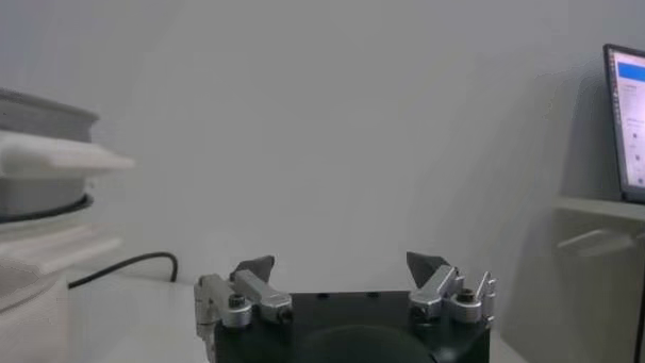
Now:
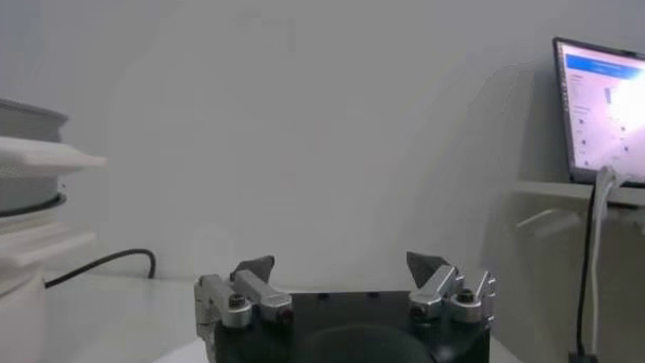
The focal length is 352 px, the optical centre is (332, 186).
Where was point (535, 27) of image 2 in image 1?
[583, 33]
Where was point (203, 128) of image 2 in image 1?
[232, 131]
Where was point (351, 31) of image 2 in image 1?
[387, 35]
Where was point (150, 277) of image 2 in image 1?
[172, 280]
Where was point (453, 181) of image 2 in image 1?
[490, 195]
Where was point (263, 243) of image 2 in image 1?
[288, 252]
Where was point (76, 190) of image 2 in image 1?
[103, 191]
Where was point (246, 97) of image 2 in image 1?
[276, 101]
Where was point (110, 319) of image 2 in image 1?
[131, 325]
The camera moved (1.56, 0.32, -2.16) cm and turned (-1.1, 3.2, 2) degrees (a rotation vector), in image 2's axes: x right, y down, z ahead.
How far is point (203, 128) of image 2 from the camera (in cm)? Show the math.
Match in image 1: (232, 131)
Lens distortion: small
Without the rotation = (232, 131) rotated by (1.1, -3.2, -2) degrees = (208, 127)
Disparity in x = 208 - 203 = 5 px, too small to triangulate
Depth ≈ 54.1 cm
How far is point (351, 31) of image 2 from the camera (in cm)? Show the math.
Match in image 1: (387, 35)
Lens distortion: small
Without the rotation = (387, 35) rotated by (1.1, -3.2, -2) degrees = (362, 26)
Disparity in x = 362 - 351 = 11 px
Pixels from centre = 362 - 332 = 30 px
Depth = (focal length × move right - pixels from centre × move ahead) / disparity = (352 × 1.56 - 30 × (-2.16)) / 11 = (549.12 - (-64.8)) / 11 = 613.92 / 11 = 55.8 cm
